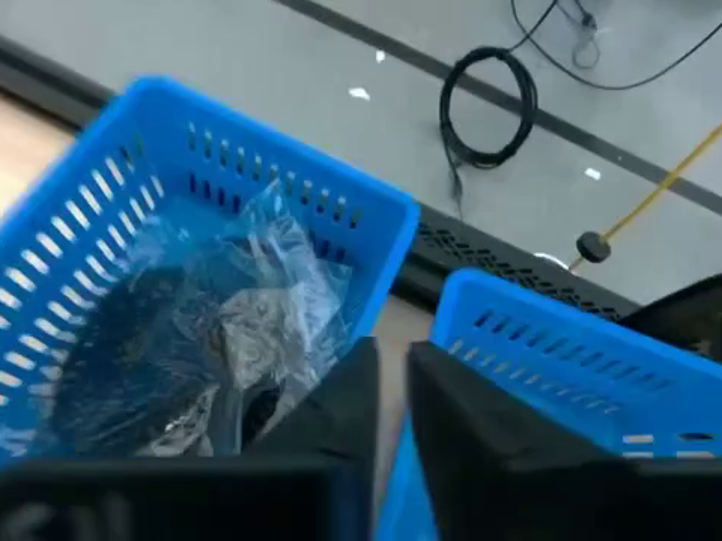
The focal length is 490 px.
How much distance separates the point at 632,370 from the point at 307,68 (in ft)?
4.30

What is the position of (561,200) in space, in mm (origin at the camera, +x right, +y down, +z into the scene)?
(513, -179, 1273)

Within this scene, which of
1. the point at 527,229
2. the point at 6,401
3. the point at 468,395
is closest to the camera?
the point at 468,395

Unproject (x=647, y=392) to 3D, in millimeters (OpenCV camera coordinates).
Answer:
(108, 46, 188)

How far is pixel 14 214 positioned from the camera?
0.464ft

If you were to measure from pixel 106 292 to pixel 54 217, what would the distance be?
4.0cm

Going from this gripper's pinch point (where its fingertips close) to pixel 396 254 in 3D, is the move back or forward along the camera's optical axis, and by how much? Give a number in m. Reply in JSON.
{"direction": "forward", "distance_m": 0.054}

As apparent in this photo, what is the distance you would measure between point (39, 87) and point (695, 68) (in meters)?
1.97

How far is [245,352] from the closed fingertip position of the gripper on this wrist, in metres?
0.06

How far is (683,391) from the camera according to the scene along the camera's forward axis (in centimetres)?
17.9

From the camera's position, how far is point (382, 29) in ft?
4.70

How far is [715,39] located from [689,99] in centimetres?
37.4

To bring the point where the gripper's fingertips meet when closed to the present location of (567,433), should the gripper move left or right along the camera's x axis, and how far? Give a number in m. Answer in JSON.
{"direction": "right", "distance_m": 0.021}

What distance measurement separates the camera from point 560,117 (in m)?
1.40

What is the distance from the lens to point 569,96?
1445mm

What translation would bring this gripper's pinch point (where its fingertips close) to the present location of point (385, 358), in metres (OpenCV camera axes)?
(0.005, 0.019, 0.099)

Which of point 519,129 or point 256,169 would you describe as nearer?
point 256,169

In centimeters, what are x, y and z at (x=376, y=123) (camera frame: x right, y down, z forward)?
(4.0, -38.6, 129.1)

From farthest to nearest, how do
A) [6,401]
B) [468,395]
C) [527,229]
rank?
[527,229] > [6,401] > [468,395]

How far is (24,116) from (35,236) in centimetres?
11.3

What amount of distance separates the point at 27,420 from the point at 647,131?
65.48 inches

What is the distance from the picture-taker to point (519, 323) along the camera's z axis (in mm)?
176

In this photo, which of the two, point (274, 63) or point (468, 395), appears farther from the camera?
point (274, 63)

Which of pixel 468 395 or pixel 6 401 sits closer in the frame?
pixel 468 395

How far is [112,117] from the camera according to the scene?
0.531ft

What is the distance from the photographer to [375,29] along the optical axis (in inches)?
56.18

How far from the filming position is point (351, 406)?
0.235 feet
